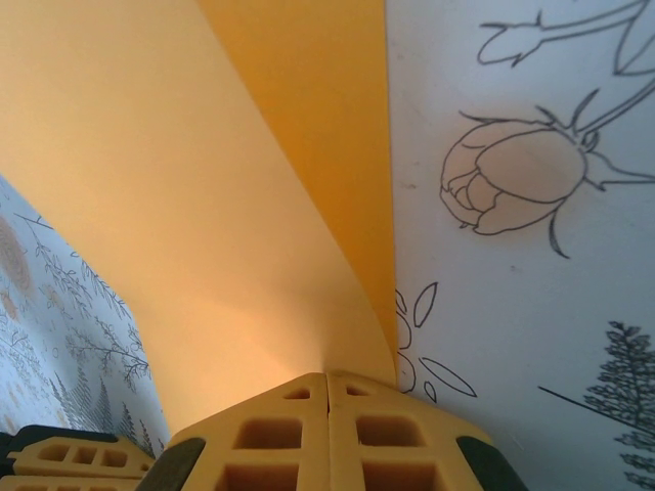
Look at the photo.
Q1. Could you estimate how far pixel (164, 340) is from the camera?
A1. 0.13 metres

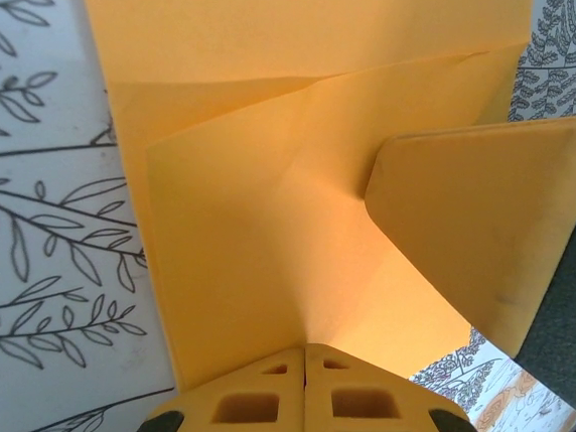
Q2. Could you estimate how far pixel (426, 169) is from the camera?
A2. 0.07 metres

